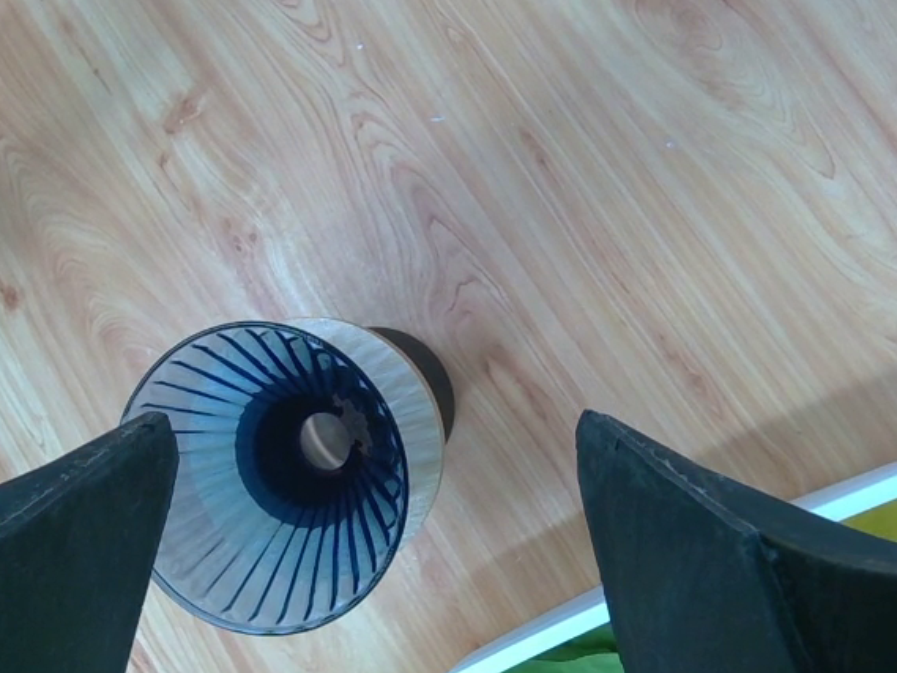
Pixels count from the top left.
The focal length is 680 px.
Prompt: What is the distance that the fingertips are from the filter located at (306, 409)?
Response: It's 12 cm.

